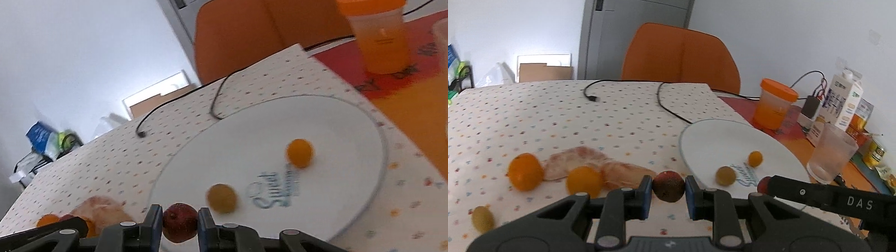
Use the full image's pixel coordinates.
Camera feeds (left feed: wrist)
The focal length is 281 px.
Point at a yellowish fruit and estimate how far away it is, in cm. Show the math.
Pixel: (222, 198)
Edge pixels: (218, 183), (225, 214)
Size in the image = √((225 − 218)² + (214 − 183)²) = 32 px
True size ≈ 2.7 cm
Depth = focal length × true size / size in the image = 281 × 2.7 / 32 = 23.7 cm
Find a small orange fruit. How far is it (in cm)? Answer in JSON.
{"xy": [299, 153], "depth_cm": 22.7}
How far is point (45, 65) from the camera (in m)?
1.750
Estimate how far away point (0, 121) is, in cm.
198.6
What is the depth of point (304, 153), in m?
0.226
